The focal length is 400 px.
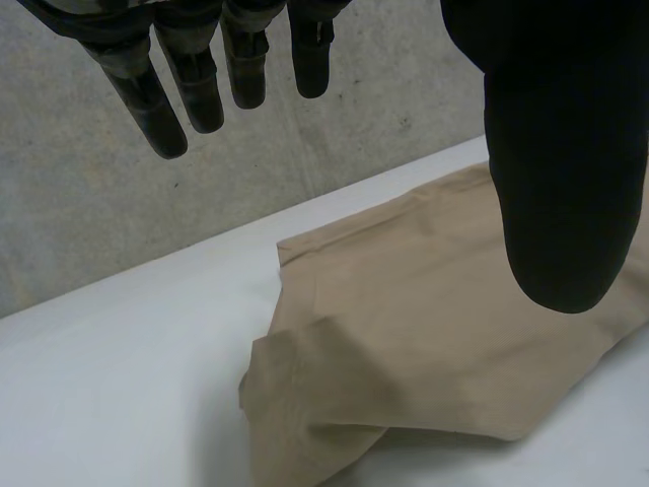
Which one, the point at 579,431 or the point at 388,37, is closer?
the point at 579,431

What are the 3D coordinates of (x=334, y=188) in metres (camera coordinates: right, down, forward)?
(0.016, -0.106, 0.722)

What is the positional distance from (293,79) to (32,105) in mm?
374

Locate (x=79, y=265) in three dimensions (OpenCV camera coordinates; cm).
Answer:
(-37.7, 2.8, 60.7)

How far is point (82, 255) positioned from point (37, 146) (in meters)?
0.165

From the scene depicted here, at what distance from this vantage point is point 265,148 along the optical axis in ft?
2.174

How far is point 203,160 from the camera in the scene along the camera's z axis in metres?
0.633

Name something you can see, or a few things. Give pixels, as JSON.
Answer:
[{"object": "cloth", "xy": [405, 335]}]

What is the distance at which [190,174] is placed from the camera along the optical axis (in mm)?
631

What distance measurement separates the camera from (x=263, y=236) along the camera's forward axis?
23.45 inches

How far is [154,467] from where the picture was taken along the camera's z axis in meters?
0.232

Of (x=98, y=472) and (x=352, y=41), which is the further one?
(x=352, y=41)

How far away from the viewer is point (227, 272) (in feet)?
1.651

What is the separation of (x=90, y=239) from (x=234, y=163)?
249 mm

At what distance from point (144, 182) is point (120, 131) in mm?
80

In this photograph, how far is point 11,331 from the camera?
20.48 inches

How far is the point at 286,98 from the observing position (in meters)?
0.655

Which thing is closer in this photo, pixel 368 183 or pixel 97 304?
pixel 97 304
